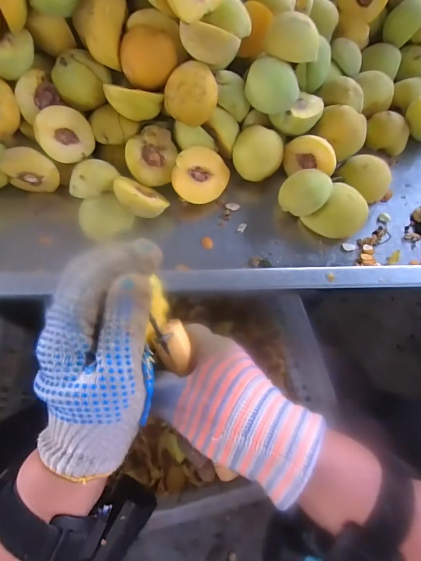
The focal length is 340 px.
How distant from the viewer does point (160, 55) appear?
0.35 meters

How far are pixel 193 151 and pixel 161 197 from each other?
62 millimetres

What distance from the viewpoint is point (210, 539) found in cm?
60.9

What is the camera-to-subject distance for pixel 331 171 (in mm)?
385

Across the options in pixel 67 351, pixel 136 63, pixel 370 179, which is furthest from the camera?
pixel 370 179

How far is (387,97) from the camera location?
44.5 cm

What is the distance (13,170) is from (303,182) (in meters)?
0.32

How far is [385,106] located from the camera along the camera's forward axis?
0.45m

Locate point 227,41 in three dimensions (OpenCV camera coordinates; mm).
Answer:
(17, -241, 346)

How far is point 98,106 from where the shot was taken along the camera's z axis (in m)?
0.39

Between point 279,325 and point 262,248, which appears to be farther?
point 279,325

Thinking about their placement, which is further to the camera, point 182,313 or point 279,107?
point 182,313

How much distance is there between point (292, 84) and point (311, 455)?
0.36 meters

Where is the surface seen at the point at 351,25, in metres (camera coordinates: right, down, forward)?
(0.185, -0.335, 0.452)

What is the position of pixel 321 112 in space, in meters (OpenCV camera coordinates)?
(0.126, -0.190, 0.390)

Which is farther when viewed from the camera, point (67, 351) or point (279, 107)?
point (279, 107)

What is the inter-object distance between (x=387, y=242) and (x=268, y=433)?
29.3 cm

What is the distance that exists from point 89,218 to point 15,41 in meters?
0.19

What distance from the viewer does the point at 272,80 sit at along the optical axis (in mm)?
365

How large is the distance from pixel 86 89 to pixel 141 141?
7.9 cm

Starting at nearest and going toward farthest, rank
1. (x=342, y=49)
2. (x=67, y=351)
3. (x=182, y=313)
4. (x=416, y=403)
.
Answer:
(x=67, y=351) < (x=342, y=49) < (x=182, y=313) < (x=416, y=403)

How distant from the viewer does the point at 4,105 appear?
0.36m

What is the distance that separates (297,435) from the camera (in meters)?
0.20
